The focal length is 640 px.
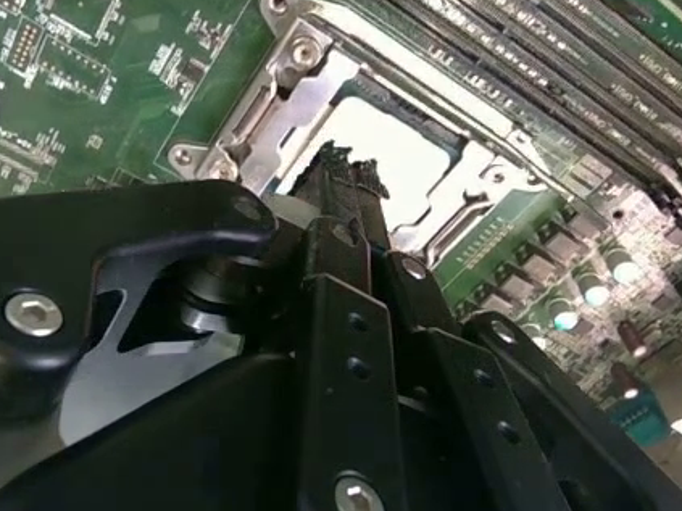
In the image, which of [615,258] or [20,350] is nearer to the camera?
[20,350]

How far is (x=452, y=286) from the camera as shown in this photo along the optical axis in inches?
8.94

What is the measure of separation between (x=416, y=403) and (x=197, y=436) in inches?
1.43

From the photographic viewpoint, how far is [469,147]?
0.188 metres

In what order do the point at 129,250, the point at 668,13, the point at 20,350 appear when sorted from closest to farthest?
the point at 20,350 < the point at 129,250 < the point at 668,13

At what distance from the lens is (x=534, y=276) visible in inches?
8.64

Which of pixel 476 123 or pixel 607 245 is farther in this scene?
pixel 607 245

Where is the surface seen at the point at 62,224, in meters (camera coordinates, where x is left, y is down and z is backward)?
(0.037, -0.004, -0.083)

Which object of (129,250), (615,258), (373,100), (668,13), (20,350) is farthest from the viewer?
(615,258)

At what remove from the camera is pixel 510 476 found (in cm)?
7.7

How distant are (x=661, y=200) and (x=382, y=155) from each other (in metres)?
0.083

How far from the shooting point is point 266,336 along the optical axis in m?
0.109

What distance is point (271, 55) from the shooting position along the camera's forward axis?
17.3 centimetres

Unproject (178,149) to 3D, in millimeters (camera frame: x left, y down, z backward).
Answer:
(50, -33, -193)

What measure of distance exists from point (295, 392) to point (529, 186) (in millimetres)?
144

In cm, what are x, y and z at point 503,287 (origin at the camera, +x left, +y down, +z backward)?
(-5.5, 1.1, -22.1)

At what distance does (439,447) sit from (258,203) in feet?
0.176

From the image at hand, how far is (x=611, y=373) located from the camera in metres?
0.250

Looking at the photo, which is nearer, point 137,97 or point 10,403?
point 10,403

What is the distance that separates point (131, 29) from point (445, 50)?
8.7cm

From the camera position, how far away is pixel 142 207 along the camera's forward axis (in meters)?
0.095

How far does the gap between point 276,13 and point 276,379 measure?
0.390 ft

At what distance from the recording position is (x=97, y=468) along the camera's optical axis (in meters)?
0.061
